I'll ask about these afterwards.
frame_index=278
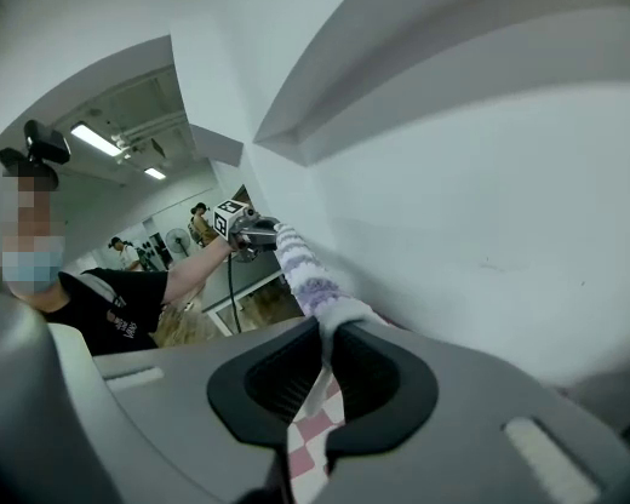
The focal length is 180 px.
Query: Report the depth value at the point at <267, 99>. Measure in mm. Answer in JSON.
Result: {"value_mm": 319}
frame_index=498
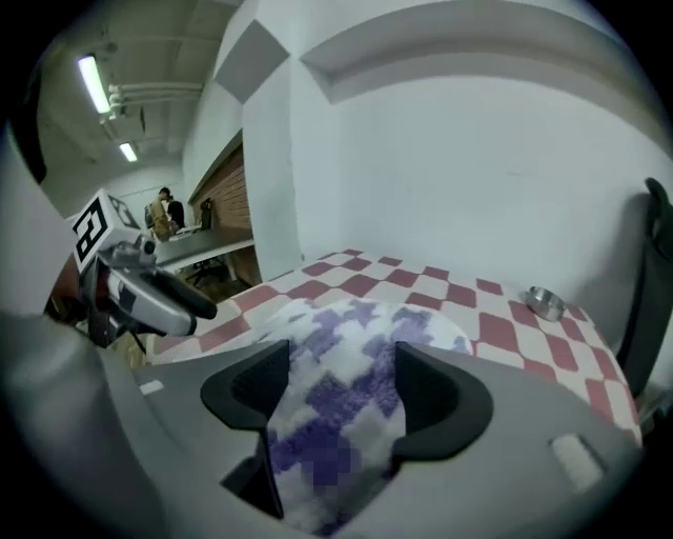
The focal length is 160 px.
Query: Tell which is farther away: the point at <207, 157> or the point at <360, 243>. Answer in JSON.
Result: {"value": "point at <207, 157>"}
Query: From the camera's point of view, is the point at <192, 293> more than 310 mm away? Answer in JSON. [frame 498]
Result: {"value": false}
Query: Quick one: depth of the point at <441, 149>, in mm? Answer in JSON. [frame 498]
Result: {"value_mm": 328}
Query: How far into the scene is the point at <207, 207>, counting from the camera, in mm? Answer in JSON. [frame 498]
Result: {"value_mm": 1919}
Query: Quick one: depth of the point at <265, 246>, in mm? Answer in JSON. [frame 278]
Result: {"value_mm": 459}
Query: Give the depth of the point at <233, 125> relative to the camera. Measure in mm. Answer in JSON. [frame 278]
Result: {"value_mm": 516}
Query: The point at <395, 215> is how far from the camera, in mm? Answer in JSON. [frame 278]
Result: {"value_mm": 412}
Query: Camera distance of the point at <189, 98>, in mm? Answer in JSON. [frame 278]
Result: {"value_mm": 429}
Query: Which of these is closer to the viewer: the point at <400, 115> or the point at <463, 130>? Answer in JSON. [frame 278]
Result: {"value": "point at <463, 130>"}
